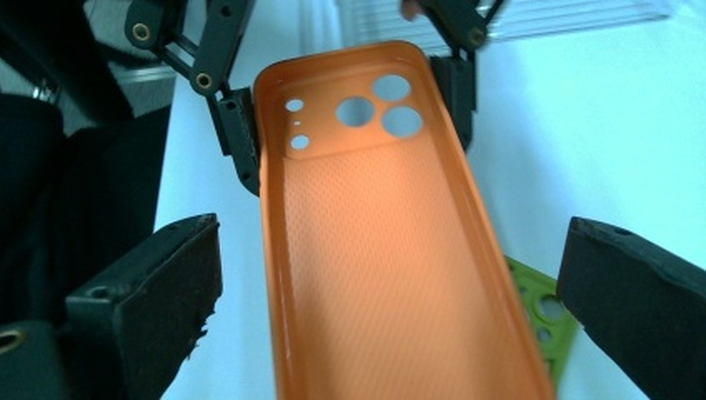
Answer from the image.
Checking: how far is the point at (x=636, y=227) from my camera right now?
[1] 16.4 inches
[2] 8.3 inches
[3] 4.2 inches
[2] 8.3 inches
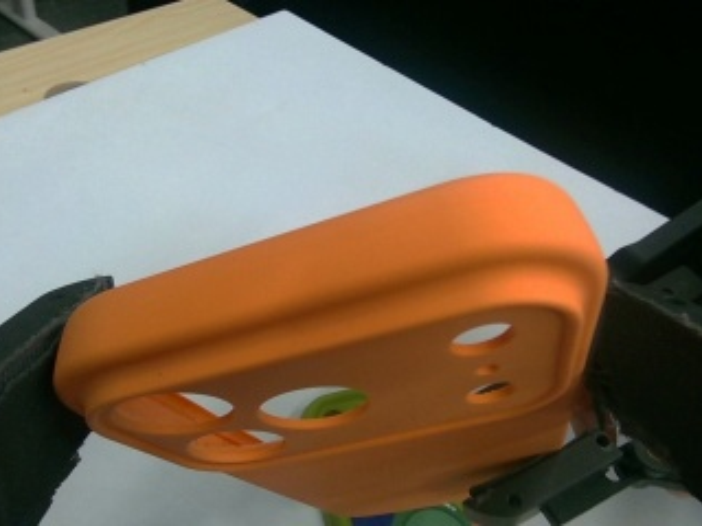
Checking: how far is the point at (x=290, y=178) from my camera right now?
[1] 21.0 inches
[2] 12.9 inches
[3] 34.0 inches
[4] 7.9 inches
[2] 12.9 inches
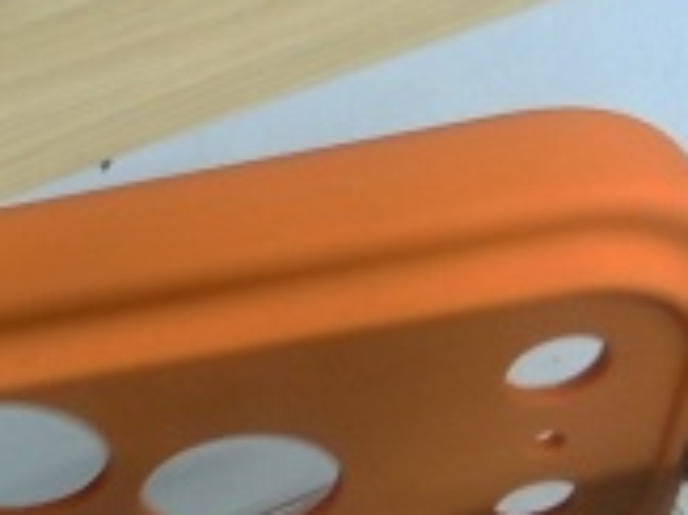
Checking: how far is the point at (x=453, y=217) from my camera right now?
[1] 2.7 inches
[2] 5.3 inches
[1] 2.7 inches
